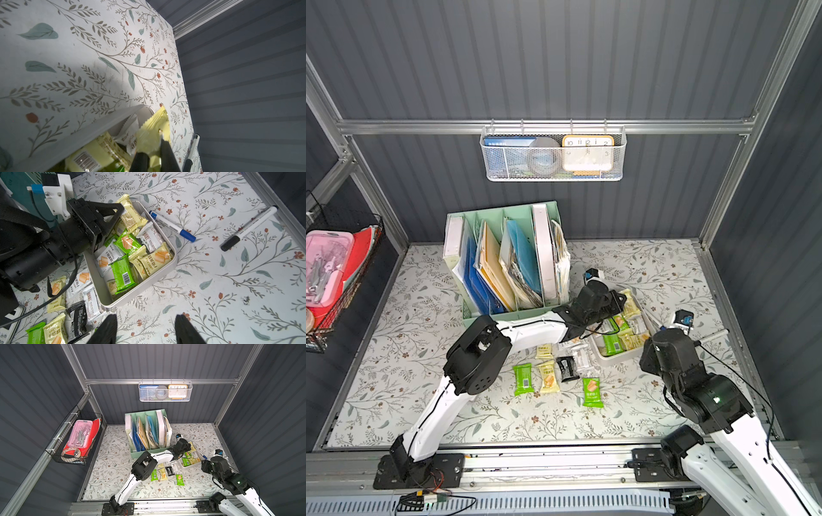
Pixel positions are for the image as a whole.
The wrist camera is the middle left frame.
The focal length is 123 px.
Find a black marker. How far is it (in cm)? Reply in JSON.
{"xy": [248, 231], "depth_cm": 26.3}
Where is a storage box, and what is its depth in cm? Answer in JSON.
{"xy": [133, 292], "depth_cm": 25.3}
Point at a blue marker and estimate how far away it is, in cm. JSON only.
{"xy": [173, 225], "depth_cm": 31.2}
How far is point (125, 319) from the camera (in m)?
0.279
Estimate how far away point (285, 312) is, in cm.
21.5
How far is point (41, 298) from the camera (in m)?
0.355
